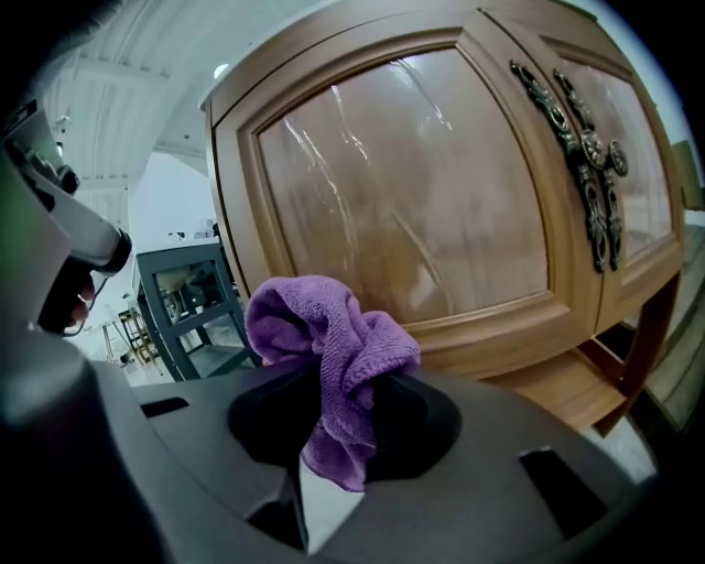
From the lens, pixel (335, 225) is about 4.1in away.
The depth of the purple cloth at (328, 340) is 3.2in.
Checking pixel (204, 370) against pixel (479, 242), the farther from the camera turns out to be pixel (204, 370).
